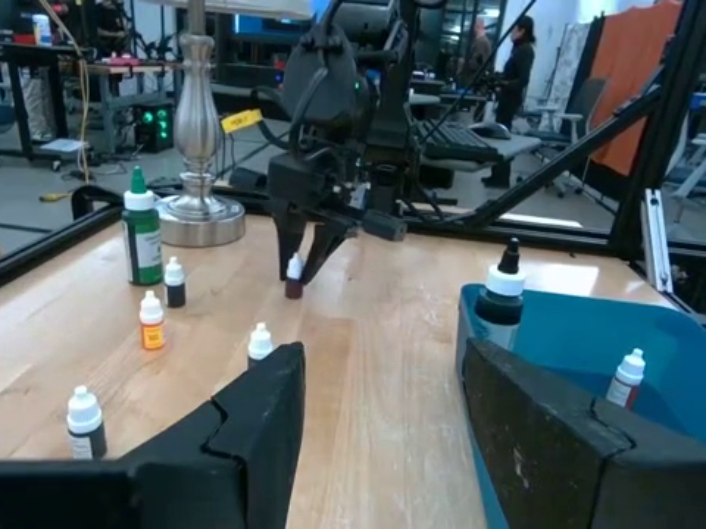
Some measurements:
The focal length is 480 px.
**Question:** What is the vector from the point where the gripper's fingertips close together to the tiny whitish food coloring bottle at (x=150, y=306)? Camera axes: x forward, y right, z down. Unit: centimeters.
**Answer:** (27.5, -16.0, 1.1)

